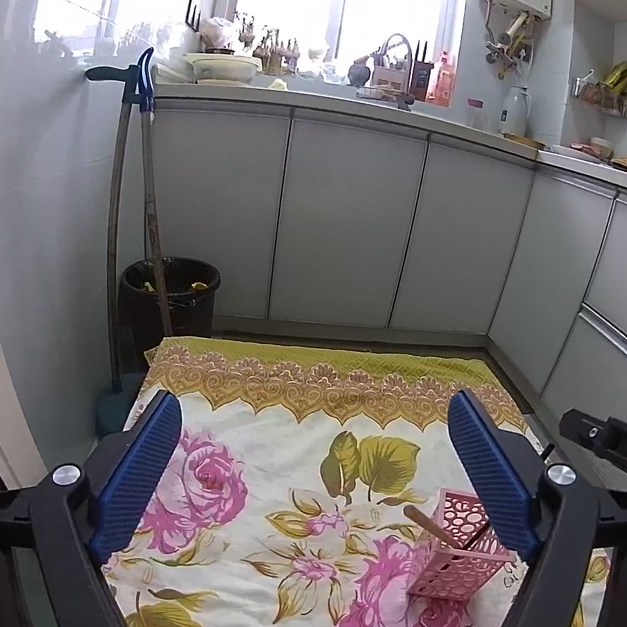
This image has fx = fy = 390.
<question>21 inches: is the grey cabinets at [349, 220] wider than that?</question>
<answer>No.</answer>
